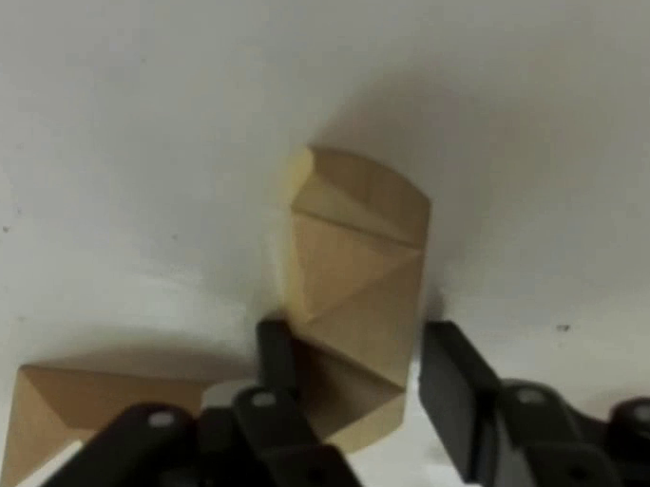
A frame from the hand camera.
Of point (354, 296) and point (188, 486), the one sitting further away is point (354, 296).
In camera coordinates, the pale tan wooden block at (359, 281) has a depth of 14.0 cm.
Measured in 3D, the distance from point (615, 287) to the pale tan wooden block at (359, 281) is 7.4 cm.
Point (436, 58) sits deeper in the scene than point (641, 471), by 2.2 cm.
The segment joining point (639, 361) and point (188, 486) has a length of 13.1 cm.
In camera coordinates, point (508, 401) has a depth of 13.2 cm.
